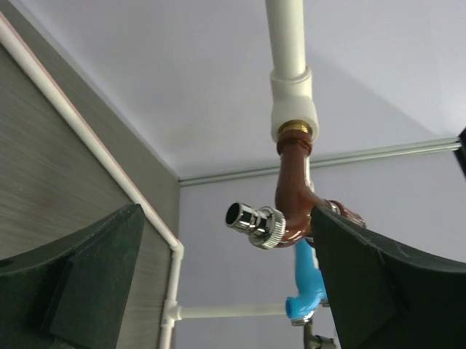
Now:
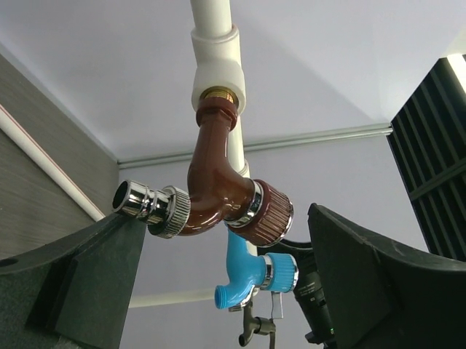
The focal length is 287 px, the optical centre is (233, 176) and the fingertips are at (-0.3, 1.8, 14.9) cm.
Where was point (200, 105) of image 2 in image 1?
[280, 137]
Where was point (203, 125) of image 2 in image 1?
[284, 154]
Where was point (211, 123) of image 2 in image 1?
[291, 152]
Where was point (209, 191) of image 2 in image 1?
[295, 211]
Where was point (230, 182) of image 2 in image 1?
[311, 202]
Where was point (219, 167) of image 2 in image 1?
[301, 190]
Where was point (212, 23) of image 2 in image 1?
[289, 66]
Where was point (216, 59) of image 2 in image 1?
[292, 96]
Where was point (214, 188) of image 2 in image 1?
[299, 208]
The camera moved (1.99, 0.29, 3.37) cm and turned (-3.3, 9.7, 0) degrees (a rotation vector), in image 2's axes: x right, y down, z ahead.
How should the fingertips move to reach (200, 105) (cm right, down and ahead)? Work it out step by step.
Match in image 1: (280, 137)
Lens distortion: small
With the camera's turn undone = (280, 137) rotated by (3.3, -9.7, 0) degrees = (231, 121)
Parallax in x = 231 - 200 = 31 px
Pixels from centre = 231 - 233 = -2 px
Depth = (focal length * move right - pixels from centre * move ahead) / parallax = (287 * 1.99 - (-2) * 3.37) / 31 = (571.13 - (-6.74)) / 31 = 577.87 / 31 = 18.6 cm
Right of the camera = (x - centre x) * depth / focal length = (200 - 233) * 18.6 / 287 = -2.1 cm
Down from the camera = (y - centre y) * depth / focal length = (105 - 176) * 18.6 / 287 = -4.6 cm
From the fingertips = (right, down, depth) - fingertips = (-2.1, -4.6, 18.6) - (-0.3, 1.8, 14.9) = (-1.8, -6.4, 3.7) cm
Between the fingers? no
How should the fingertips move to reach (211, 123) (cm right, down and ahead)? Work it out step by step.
Match in image 1: (291, 152)
Lens distortion: small
With the camera's turn undone = (291, 152) rotated by (3.3, -9.7, 0) degrees = (242, 136)
Parallax in x = 242 - 211 = 31 px
Pixels from centre = 242 - 233 = 9 px
Depth = (focal length * move right - pixels from centre * move ahead) / parallax = (287 * 1.99 - 9 * 3.37) / 31 = (571.13 - 30.33) / 31 = 540.8 / 31 = 17.4 cm
Right of the camera = (x - centre x) * depth / focal length = (211 - 233) * 17.4 / 287 = -1.3 cm
Down from the camera = (y - centre y) * depth / focal length = (123 - 176) * 17.4 / 287 = -3.2 cm
From the fingertips = (right, down, depth) - fingertips = (-1.3, -3.2, 17.4) - (-0.3, 1.8, 14.9) = (-1.0, -5.0, 2.5) cm
Between the fingers? no
